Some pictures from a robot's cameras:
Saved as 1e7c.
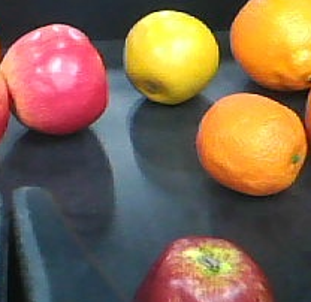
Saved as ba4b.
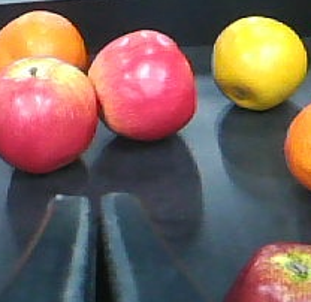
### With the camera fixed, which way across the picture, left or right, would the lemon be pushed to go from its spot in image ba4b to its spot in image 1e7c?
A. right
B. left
B

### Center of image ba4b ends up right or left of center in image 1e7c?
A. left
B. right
A

